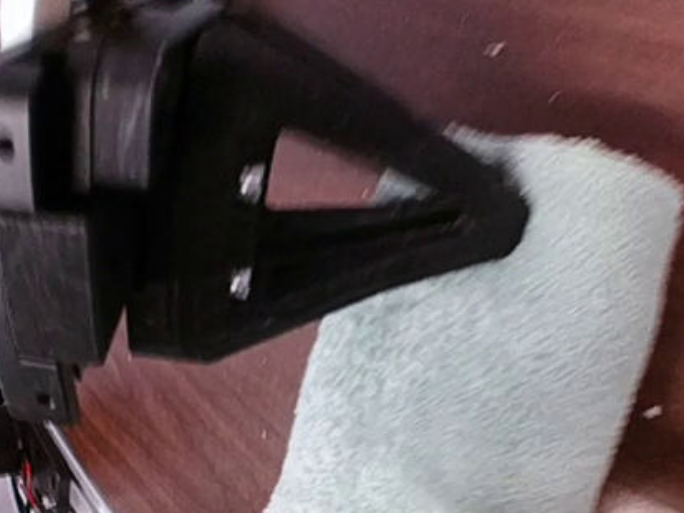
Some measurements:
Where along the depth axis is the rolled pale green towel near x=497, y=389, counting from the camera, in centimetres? 11.5
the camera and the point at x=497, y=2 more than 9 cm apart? Yes
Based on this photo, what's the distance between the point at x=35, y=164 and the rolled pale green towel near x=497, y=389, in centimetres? 9.8
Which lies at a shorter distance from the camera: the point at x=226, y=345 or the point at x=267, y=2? point at x=226, y=345
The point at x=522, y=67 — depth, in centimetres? 15.7
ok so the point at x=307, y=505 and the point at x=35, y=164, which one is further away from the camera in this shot point at x=307, y=505
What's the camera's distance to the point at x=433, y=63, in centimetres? 17.9
